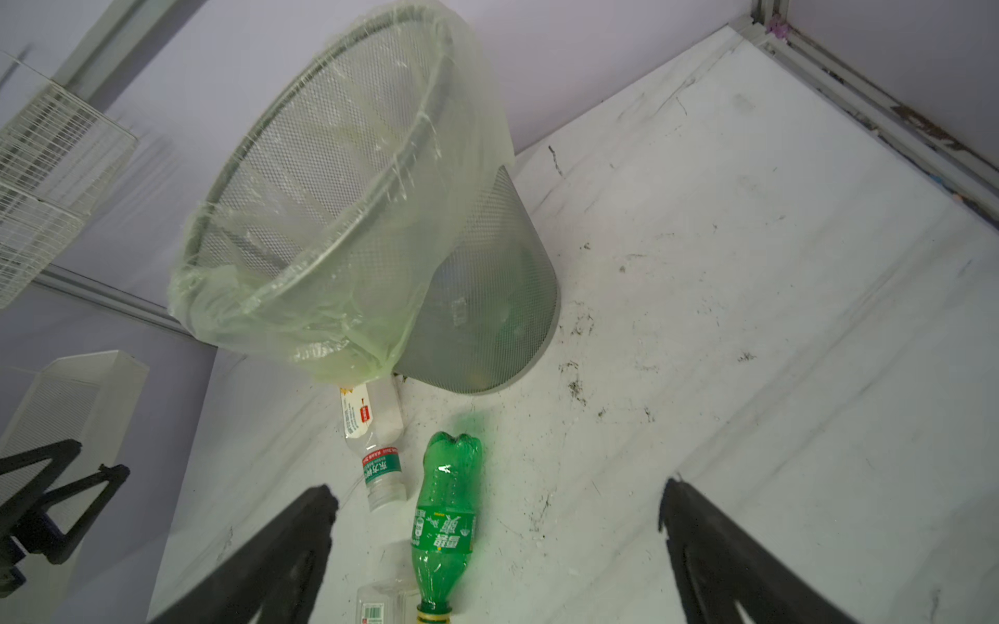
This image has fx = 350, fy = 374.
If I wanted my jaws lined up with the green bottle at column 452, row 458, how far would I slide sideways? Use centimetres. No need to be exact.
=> 4 to the left
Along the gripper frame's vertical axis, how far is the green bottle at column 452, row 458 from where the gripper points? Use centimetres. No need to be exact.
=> 20 down
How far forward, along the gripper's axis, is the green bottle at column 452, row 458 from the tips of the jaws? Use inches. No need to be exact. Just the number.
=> 7
